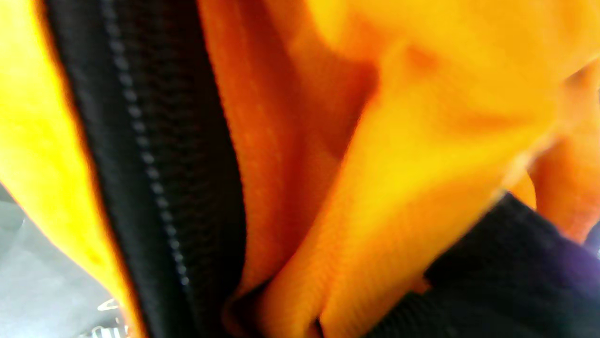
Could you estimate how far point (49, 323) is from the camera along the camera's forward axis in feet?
1.498

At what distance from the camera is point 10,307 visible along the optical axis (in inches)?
16.35

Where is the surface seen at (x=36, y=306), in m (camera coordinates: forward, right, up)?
(0.439, -0.470, -0.245)

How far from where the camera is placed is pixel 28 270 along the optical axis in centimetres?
42.7

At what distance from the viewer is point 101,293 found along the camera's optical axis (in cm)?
50.8

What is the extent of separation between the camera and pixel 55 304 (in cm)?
45.9

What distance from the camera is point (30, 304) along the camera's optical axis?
0.433 meters

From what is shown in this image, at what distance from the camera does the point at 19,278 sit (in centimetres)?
41.9

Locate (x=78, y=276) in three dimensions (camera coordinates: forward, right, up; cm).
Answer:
(47.7, -42.3, -20.5)

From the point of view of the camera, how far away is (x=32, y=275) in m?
0.432

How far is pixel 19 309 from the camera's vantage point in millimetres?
424
